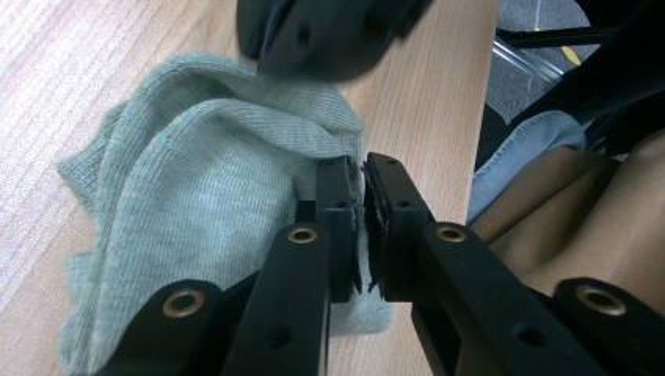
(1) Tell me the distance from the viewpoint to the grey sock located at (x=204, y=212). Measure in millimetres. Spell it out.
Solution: Ninety-three millimetres.
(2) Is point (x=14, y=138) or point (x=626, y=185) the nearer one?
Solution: Point (x=14, y=138).
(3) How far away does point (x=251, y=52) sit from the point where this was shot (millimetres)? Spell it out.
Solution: Sixty-three millimetres.
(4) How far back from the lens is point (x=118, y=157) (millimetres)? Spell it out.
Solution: Eighty-four millimetres.
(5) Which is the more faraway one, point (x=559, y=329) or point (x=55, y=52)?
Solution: Point (x=55, y=52).
